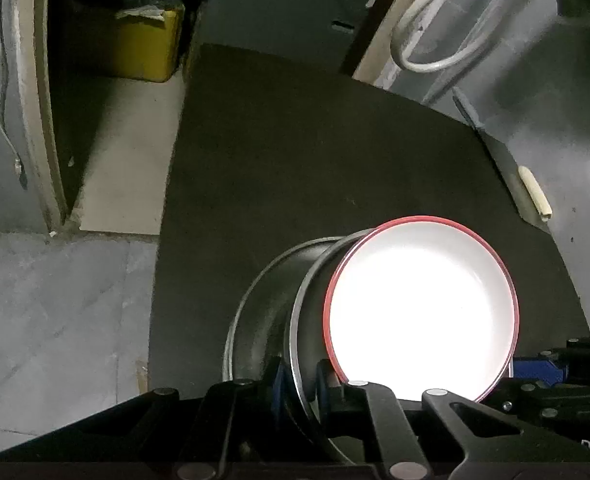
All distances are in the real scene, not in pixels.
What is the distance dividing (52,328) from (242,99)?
850mm

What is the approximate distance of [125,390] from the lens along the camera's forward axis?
2.570 feet

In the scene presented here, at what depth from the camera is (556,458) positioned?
0.05 m

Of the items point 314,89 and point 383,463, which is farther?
point 314,89

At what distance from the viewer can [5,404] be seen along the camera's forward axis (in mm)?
630

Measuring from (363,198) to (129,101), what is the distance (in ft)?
4.69

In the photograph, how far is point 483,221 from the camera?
35.8 centimetres

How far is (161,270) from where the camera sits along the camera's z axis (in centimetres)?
20.2

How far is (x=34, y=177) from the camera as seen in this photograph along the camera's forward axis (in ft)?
2.52

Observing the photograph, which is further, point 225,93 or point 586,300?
point 586,300

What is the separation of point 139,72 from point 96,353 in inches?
48.20

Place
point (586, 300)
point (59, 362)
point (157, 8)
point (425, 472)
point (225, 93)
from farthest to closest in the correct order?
point (157, 8)
point (59, 362)
point (586, 300)
point (225, 93)
point (425, 472)

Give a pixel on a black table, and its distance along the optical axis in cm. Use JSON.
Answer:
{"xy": [322, 150], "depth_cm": 32.0}

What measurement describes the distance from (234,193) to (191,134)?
0.229 feet

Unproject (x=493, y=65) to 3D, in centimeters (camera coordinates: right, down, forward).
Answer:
(36.1, -33.6, 54.3)

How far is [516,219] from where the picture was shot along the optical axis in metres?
0.40

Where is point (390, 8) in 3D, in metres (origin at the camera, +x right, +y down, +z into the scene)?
(0.188, -0.480, 0.614)

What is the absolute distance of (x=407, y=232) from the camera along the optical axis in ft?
0.49
